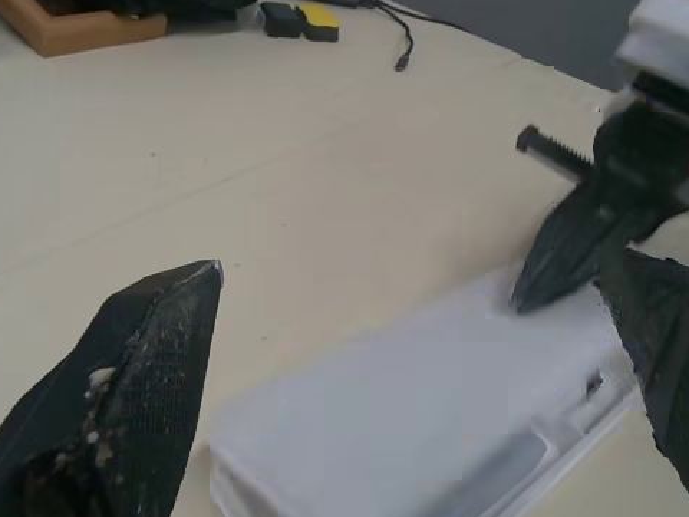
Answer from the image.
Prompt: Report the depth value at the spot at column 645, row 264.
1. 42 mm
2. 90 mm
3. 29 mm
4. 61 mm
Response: 2

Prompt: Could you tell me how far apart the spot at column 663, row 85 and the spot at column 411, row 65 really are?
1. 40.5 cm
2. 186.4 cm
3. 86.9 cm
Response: 1

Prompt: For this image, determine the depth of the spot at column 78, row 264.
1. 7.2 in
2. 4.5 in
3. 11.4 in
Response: 3

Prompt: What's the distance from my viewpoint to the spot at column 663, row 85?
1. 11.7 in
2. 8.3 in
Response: 2

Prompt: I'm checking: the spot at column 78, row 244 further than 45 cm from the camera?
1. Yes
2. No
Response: 2

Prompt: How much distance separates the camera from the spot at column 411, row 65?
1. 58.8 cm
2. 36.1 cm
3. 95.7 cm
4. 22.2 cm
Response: 1

